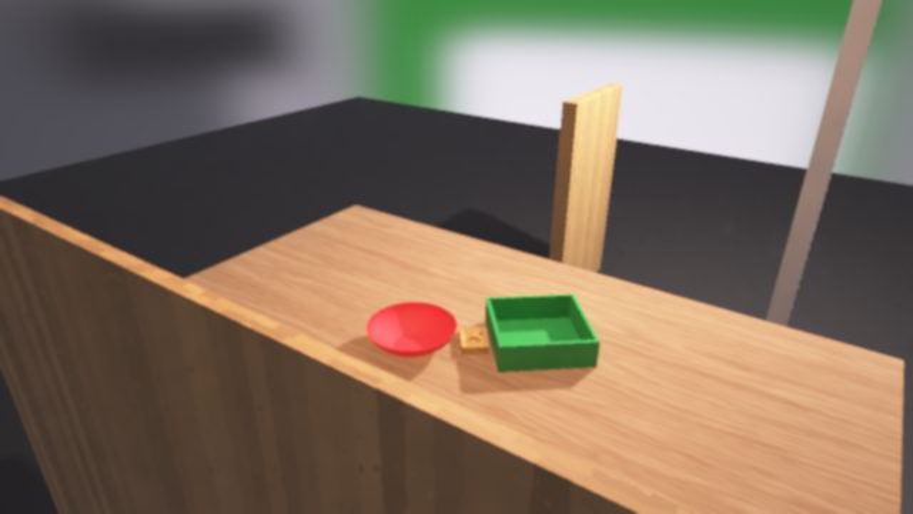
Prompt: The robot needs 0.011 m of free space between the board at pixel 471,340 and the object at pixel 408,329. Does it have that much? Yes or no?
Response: Yes

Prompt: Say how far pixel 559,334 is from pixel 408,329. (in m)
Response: 0.294 m

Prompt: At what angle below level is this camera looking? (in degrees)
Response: 26°

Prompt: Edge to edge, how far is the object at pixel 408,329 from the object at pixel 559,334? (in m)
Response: 0.065 m

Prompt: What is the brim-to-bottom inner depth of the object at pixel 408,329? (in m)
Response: 0.045 m

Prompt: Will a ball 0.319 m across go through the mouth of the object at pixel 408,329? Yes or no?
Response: No

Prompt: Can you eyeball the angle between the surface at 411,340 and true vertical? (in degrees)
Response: 88°

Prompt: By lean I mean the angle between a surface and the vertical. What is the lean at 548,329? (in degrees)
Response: 90°

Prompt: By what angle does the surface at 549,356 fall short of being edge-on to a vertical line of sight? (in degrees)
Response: 0°

